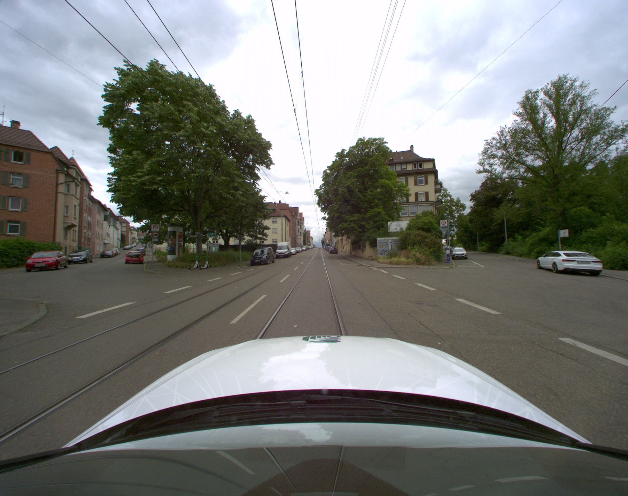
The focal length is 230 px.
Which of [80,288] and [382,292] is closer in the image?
[382,292]

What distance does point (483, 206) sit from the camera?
55.9 m

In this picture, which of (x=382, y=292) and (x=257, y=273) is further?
(x=257, y=273)

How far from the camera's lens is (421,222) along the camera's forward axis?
26114 millimetres

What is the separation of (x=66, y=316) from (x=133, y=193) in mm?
13182

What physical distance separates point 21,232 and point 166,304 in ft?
132

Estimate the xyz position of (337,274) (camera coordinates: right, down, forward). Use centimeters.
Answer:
(111, 162, 1368)

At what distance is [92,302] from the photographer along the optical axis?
736 cm

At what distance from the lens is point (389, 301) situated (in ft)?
22.2

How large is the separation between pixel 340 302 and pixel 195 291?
562cm

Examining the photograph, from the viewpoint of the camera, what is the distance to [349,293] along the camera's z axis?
308 inches

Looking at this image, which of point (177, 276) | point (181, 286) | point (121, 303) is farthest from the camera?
point (177, 276)

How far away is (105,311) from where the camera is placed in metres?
6.03

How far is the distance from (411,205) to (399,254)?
2262cm

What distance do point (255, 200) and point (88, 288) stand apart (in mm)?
16340

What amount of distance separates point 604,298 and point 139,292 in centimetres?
1531

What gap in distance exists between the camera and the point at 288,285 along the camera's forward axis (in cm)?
987

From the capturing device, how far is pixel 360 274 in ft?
44.1

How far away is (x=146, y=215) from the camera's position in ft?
64.5

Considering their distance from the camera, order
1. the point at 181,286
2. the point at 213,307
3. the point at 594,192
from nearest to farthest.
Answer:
the point at 213,307 < the point at 181,286 < the point at 594,192

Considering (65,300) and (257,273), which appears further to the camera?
(257,273)

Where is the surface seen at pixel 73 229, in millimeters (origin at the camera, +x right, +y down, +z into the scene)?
(-38467, -2710, 36928)

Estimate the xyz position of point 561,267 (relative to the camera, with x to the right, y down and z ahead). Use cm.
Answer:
(1447, 119, 1402)
